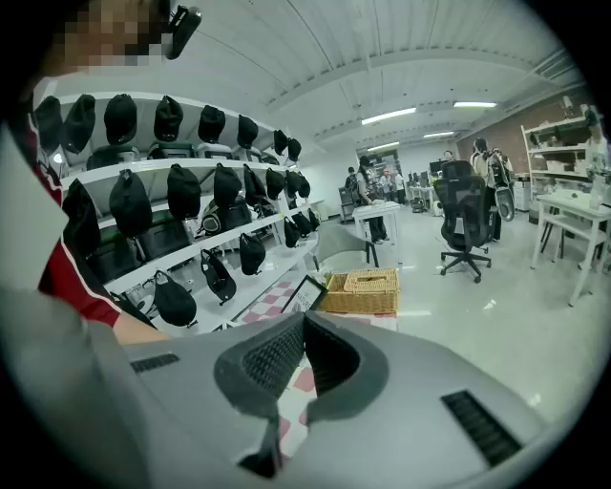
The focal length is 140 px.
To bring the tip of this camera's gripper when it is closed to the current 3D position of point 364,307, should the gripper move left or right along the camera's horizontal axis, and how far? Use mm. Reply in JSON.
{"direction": "right", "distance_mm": 205}

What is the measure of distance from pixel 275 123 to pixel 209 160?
243.0cm

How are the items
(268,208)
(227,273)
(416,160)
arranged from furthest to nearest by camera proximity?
(416,160) > (268,208) > (227,273)

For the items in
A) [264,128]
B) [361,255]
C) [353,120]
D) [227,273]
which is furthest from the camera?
[353,120]

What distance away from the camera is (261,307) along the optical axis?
0.635 m

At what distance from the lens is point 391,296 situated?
1.248 feet

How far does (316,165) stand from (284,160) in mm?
3141

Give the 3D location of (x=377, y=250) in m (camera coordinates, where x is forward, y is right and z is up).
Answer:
(2.318, 1.254, -0.140)

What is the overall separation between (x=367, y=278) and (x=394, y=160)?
5.292 m

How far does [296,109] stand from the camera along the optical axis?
2.143 m

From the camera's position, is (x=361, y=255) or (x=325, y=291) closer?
(x=325, y=291)

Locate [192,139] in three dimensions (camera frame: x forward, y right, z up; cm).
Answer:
(80.7, -88.0, 80.5)

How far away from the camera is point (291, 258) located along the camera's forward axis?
4.178ft

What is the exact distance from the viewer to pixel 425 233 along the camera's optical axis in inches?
90.52

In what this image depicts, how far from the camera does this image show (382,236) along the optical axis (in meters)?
2.671

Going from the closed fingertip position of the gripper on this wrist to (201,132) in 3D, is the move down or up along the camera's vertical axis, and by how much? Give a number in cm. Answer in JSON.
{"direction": "up", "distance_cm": 66.1}

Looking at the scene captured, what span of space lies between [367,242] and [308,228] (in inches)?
21.80

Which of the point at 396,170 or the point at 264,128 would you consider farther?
the point at 396,170

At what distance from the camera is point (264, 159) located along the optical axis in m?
1.246

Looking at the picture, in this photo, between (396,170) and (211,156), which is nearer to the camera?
(211,156)

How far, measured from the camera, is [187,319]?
0.422 metres

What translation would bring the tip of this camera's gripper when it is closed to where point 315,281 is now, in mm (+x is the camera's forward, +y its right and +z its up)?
(416, 47, -91)

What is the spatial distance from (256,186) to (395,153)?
522.3cm

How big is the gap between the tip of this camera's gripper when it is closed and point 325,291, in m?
0.367

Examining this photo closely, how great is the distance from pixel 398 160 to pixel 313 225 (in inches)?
183.52

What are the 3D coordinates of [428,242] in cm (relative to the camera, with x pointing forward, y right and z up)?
(198.3, 207.6, 0.8)

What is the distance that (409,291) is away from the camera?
4.090 feet
